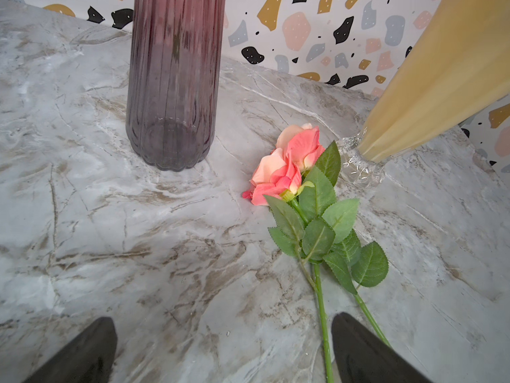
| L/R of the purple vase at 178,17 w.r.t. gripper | Left |
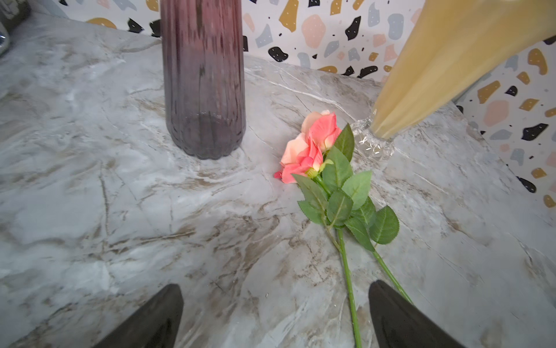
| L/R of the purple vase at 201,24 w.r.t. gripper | Left |
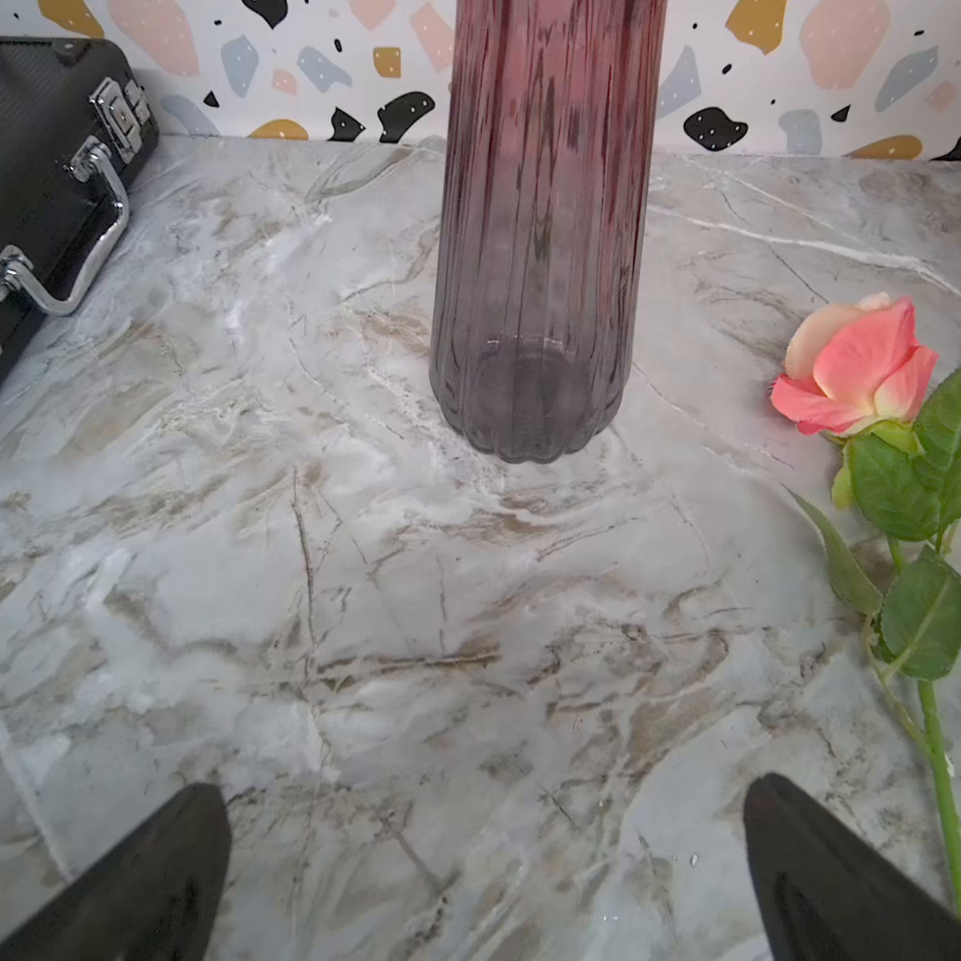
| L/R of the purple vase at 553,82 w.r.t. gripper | Right |
